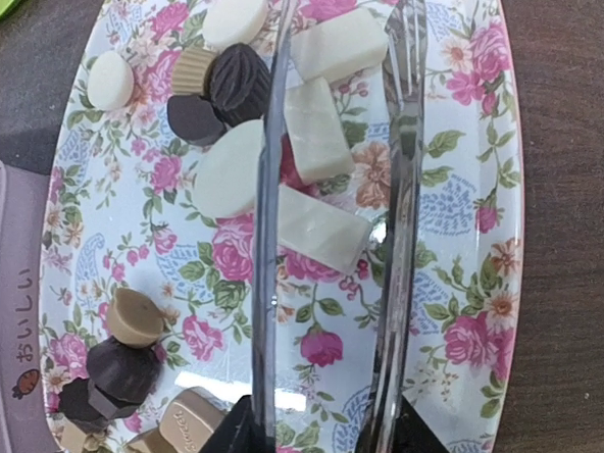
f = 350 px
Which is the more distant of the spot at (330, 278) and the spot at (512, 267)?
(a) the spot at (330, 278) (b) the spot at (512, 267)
(a) the spot at (330, 278)
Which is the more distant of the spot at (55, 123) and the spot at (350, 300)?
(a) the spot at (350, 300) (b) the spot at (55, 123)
(b) the spot at (55, 123)
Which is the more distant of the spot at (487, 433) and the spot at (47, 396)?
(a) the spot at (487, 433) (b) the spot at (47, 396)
(b) the spot at (47, 396)
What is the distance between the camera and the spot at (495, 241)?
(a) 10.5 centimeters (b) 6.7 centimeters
(a) 10.5 centimeters
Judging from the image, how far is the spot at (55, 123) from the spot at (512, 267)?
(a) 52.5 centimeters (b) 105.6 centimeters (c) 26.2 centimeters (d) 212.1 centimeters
(c) 26.2 centimeters
